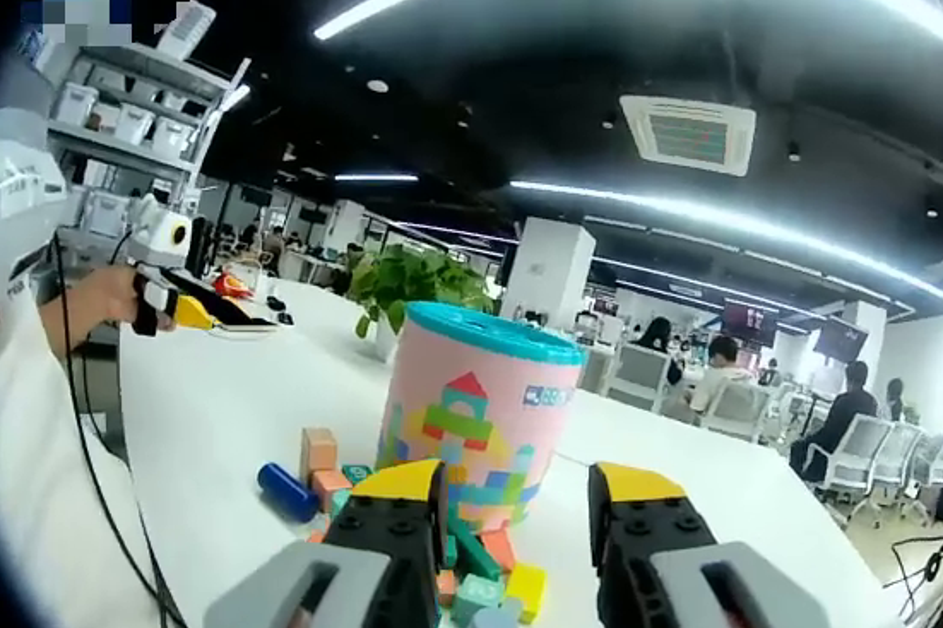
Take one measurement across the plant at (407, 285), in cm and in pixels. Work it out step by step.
Physical size ≈ 31.3 cm
Edge pixels: (352, 299), (473, 270)
Size in pixels = sqrt((473 - 352)^2 + (299 - 270)^2) = 124 px
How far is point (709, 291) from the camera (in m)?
5.110
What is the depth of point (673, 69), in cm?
183.1
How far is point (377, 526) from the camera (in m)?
0.066
